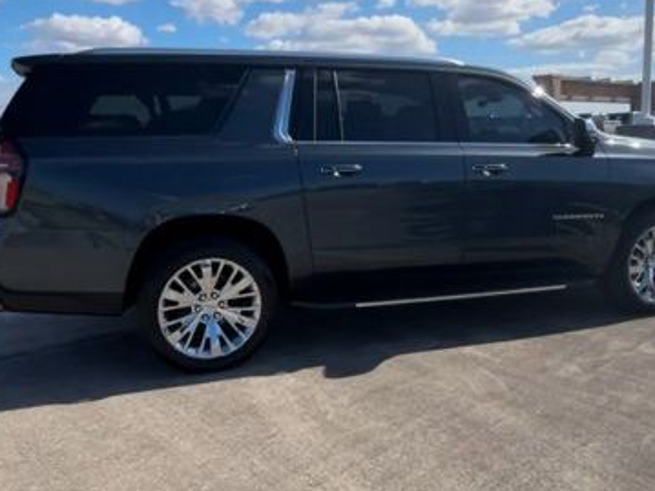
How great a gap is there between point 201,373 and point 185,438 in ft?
2.67

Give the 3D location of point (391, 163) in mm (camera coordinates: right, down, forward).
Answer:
(424, -547, 4174)

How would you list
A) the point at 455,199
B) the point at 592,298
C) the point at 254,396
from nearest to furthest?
the point at 254,396 < the point at 455,199 < the point at 592,298

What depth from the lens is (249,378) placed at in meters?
3.87

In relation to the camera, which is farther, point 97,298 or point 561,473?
point 97,298

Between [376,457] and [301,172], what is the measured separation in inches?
70.6

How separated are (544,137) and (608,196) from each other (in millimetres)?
670

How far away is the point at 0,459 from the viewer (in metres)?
2.96

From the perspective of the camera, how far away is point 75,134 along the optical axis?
3678 millimetres

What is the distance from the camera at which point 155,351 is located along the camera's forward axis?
3.88 metres

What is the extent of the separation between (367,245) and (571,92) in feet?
187

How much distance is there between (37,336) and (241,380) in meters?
1.79

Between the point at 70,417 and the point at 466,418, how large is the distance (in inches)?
80.7

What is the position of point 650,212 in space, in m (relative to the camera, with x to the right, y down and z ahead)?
(2.56, -0.26, 4.97)

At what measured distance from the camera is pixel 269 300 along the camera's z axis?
4.00 meters

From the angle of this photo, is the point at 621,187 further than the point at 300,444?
Yes

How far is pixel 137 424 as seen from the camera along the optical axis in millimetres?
3294

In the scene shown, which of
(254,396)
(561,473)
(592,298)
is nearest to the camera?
(561,473)

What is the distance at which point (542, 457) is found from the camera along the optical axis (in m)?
2.91

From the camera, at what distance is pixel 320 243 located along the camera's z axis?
4075 millimetres

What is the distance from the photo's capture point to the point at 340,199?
406 centimetres

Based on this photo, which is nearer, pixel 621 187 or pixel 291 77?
pixel 291 77

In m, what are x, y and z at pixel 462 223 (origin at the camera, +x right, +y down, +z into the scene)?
(0.94, -0.15, 4.37)
